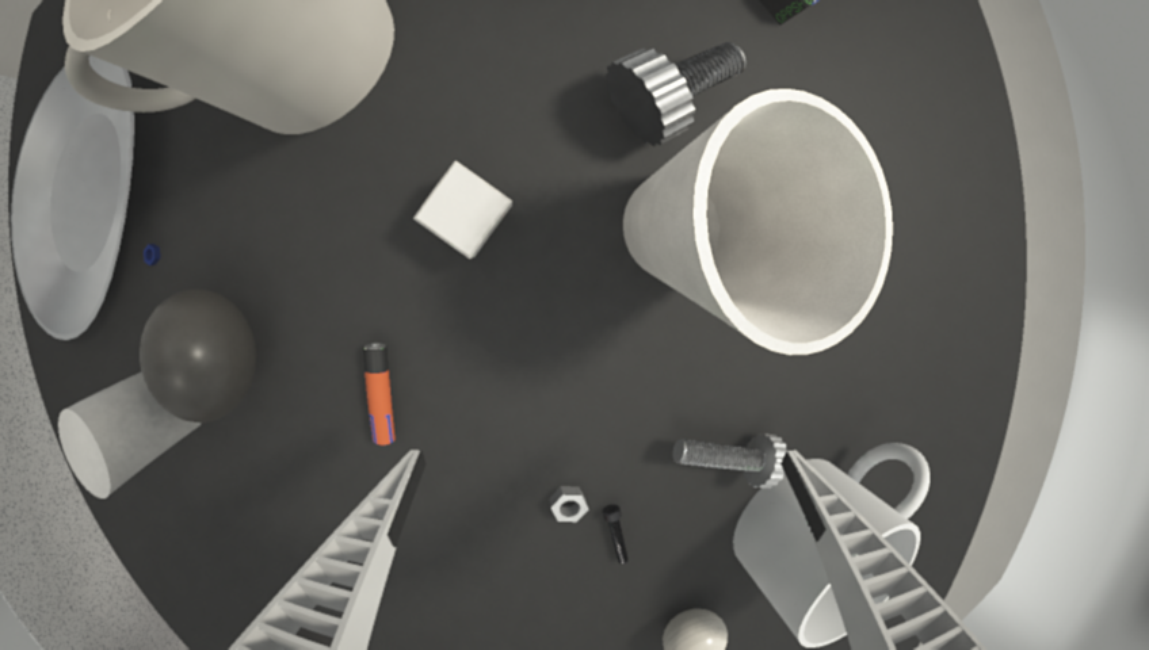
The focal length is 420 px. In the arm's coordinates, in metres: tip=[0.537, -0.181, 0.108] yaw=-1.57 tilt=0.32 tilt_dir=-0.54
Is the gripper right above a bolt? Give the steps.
Bolt: pixel (615, 531)
Where the gripper would land: (569, 380)
Gap right in the image: about 0.023 m
Gap up in the image: about -0.083 m
Image right, in the arm's axes = (cos(yaw), sin(yaw)) = (cos(-1.57), sin(-1.57)) = (0.001, -1.000)
Image up, in the arm's axes = (-sin(yaw), cos(yaw)) = (1.000, 0.001)
Move = gap right * image right + gap up * image up = 0.023 * (0.001, -1.000) + (-0.083) * (1.000, 0.001) = (-0.083, -0.023) m
New position = tip + move = (0.537, -0.181) + (-0.083, -0.023) = (0.454, -0.204) m
Distance to move = sqrt((-0.083)^2 + (-0.023)^2) = 0.086 m
Lined up (within 0.02 m)? 0.086 >= 0.02, so no
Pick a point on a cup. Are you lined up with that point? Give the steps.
Cup: pixel (770, 222)
Where the gripper would land: (569, 380)
Gap right in the image: about 0.071 m
Gap up in the image: about 0.071 m
Image right, in the arm's axes = (cos(yaw), sin(yaw)) = (cos(-1.57), sin(-1.57)) = (0.001, -1.000)
Image up, in the arm's axes = (-sin(yaw), cos(yaw)) = (1.000, 0.001)
Move = gap right * image right + gap up * image up = 0.071 * (0.001, -1.000) + 0.071 * (1.000, 0.001) = (0.071, -0.071) m
New position = tip + move = (0.537, -0.181) + (0.071, -0.071) = (0.608, -0.252) m
Distance to move = sqrt(0.071^2 + (-0.071)^2) = 0.100 m
Lined up (within 0.02 m)? 0.100 >= 0.02, so no
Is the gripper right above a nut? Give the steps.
Nut: pixel (569, 511)
Where the gripper would land: (569, 380)
Gap right in the image: about 0.000 m
Gap up in the image: about -0.069 m
Image right, in the arm's axes = (cos(yaw), sin(yaw)) = (cos(-1.57), sin(-1.57)) = (0.001, -1.000)
Image up, in the arm's axes = (-sin(yaw), cos(yaw)) = (1.000, 0.001)
Move = gap right * image right + gap up * image up = 0.000 * (0.001, -1.000) + (-0.069) * (1.000, 0.001) = (-0.069, 0.000) m
New position = tip + move = (0.537, -0.181) + (-0.069, 0.000) = (0.468, -0.181) m
Distance to move = sqrt((-0.069)^2 + 0.000^2) = 0.069 m
Lined up (within 0.02 m)? 0.069 >= 0.02, so no
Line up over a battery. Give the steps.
Battery: pixel (378, 393)
Where the gripper would land: (569, 380)
Gap right in the image: about -0.083 m
Gap up in the image: about -0.001 m
Image right, in the arm's axes = (cos(yaw), sin(yaw)) = (cos(-1.57), sin(-1.57)) = (0.001, -1.000)
Image up, in the arm's axes = (-sin(yaw), cos(yaw)) = (1.000, 0.001)
Move = gap right * image right + gap up * image up = -0.083 * (0.001, -1.000) + (-0.001) * (1.000, 0.001) = (-0.001, 0.083) m
New position = tip + move = (0.537, -0.181) + (-0.001, 0.083) = (0.536, -0.098) m
Distance to move = sqrt((-0.001)^2 + 0.083^2) = 0.083 m
Lined up before moving (within 0.02 m)? 0.083 >= 0.02, so no
